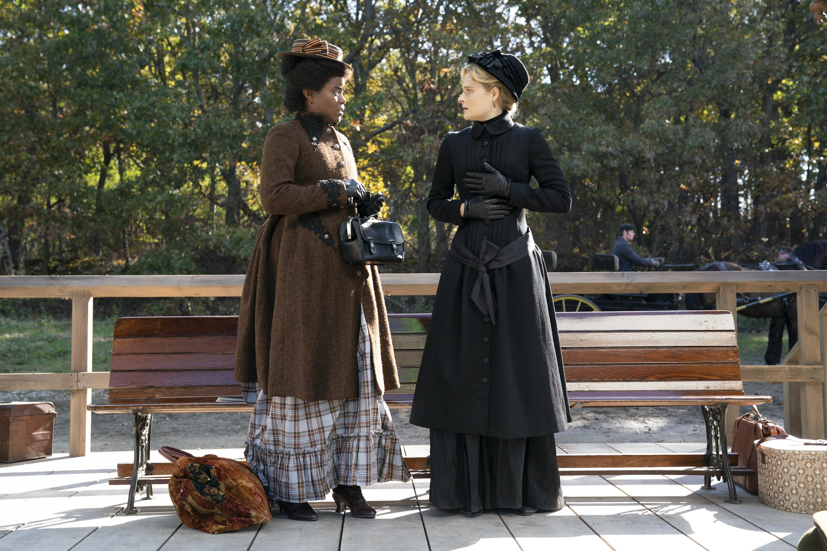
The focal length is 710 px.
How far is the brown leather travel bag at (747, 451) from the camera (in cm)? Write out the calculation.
Endpoints: (767, 418), (736, 483)
Real size ≈ 31.5 cm
Size in pixels = √((767 − 736)² + (483 − 418)²) = 72 px
Distance from the camera = focal length × real size / size in pixels = 710 × 31.5 / 72 = 310.6 cm
